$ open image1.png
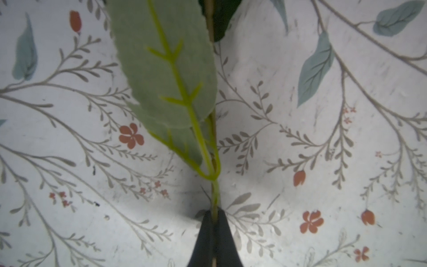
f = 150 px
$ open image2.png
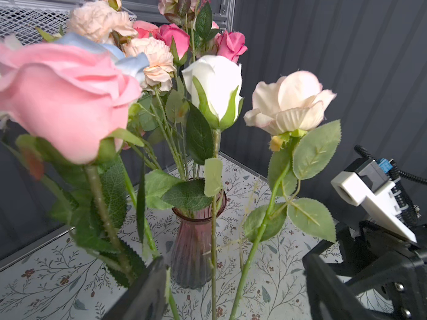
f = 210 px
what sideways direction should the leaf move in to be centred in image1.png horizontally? left
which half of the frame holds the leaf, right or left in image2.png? right
